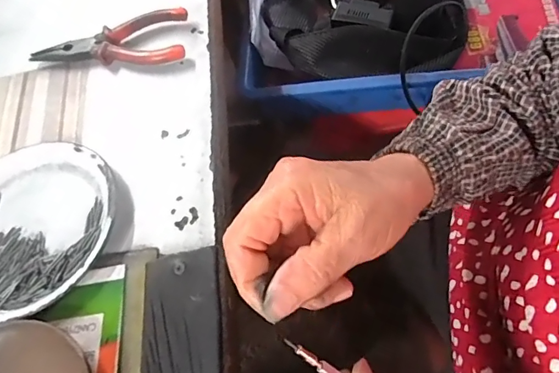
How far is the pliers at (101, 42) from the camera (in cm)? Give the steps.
Edge pixels: (35, 61), (178, 45)
Real size parallel to the image plane ≈ 13.5 cm
Size in pixels = √((178 - 35)² + (61 - 45)²) = 144 px
Focal length ≈ 440 px
Distance from the camera = focal length × real size / size in pixels = 440 × 13.5 / 144 = 41.2 cm
